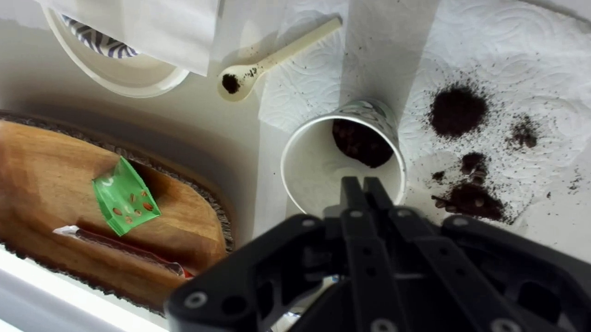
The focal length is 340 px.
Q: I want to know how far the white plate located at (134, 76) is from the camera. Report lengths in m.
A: Approximately 0.389 metres.
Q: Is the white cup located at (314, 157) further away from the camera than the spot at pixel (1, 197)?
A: No.
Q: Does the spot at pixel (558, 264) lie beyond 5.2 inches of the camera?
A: No.
